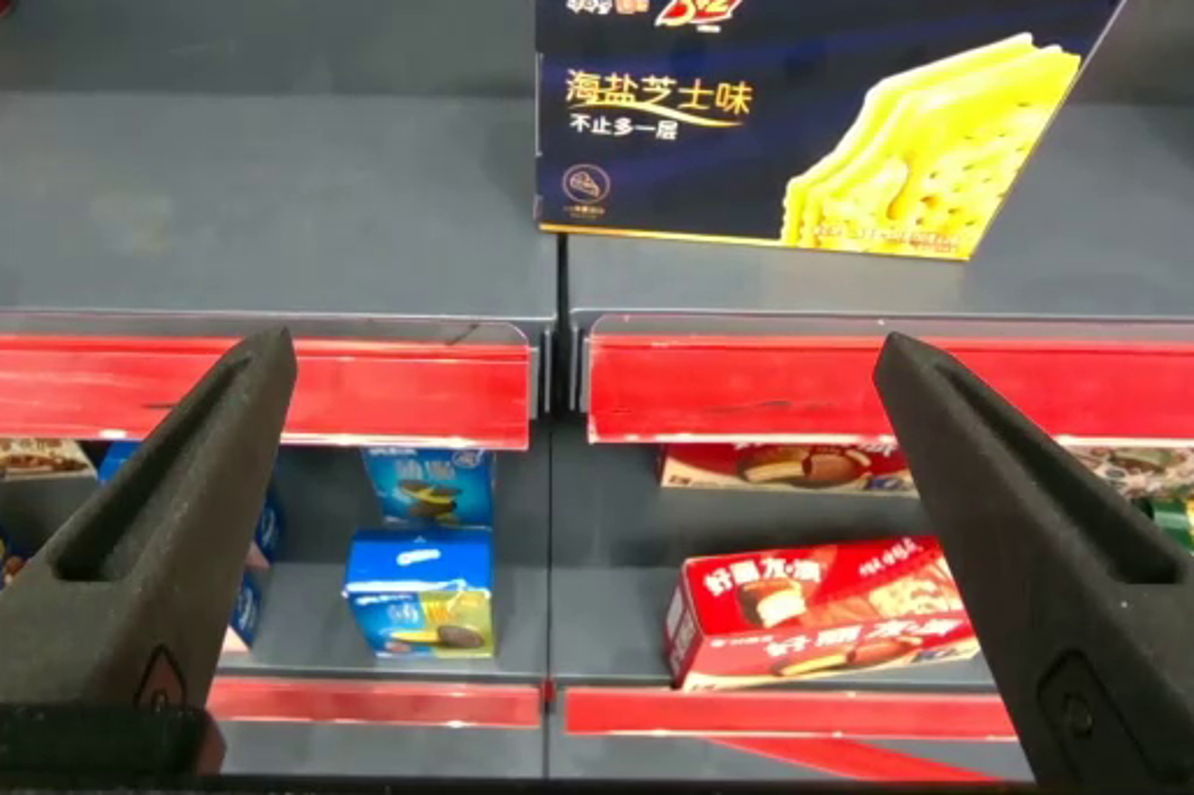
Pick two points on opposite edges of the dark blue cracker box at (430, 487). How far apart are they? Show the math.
Actual span ≈ 9.8 cm
Opposite edges: (374, 487), (492, 487)
Span in the image = 492 - 374 = 118 px
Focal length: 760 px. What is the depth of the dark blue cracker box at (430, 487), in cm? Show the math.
Distance = focal length · actual span / span in the image = 760 · 9.8 / 118 = 63.1 cm
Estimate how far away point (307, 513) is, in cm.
67.7
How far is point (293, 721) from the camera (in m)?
0.611
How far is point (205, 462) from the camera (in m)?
0.091
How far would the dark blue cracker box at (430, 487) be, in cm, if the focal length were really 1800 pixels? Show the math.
Distance = focal length · actual span / span in the image = 1800 · 9.8 / 118 = 149.5 cm
